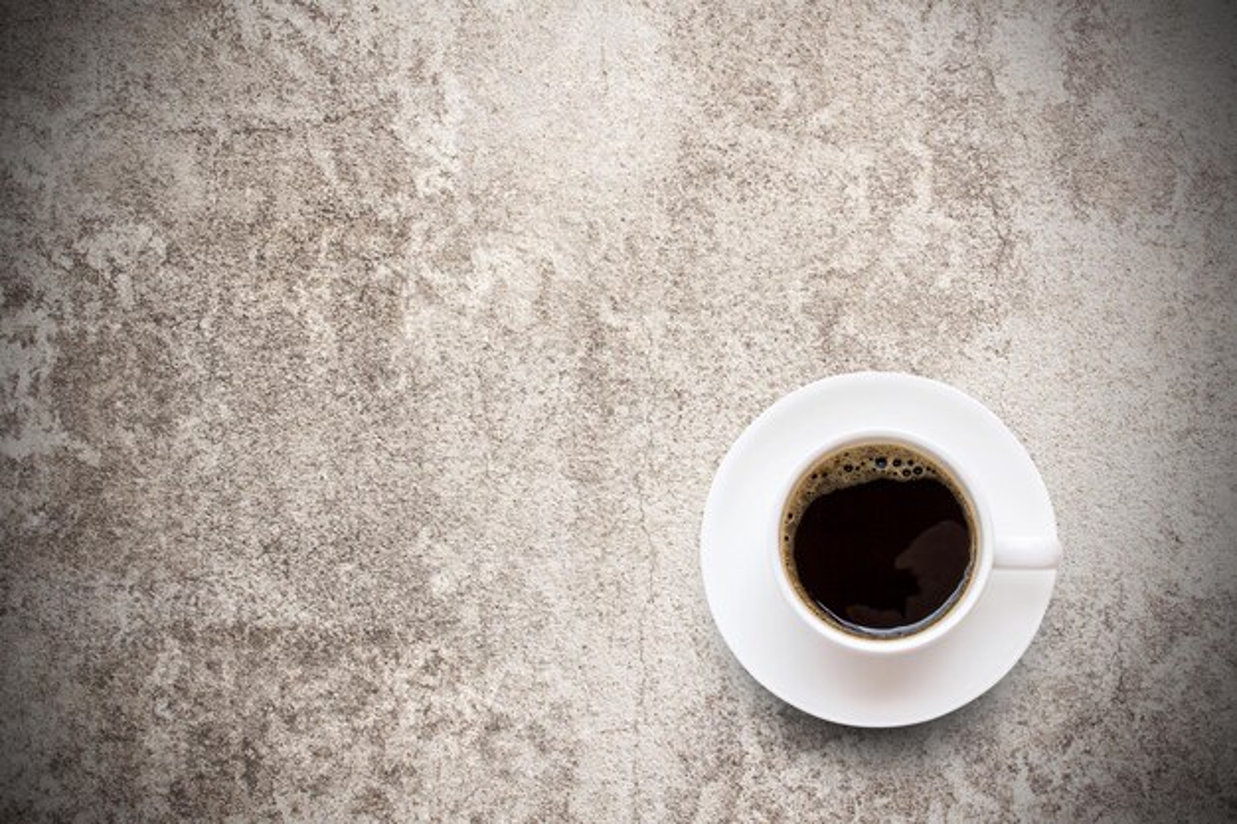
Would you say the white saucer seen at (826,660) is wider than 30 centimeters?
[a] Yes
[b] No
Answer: [b] No
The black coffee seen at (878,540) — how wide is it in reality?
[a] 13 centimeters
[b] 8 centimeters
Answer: [b] 8 centimeters
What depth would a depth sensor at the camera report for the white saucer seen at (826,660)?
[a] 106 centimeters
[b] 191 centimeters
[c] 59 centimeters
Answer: [c] 59 centimeters
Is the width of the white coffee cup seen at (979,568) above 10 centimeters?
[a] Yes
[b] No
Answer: [b] No
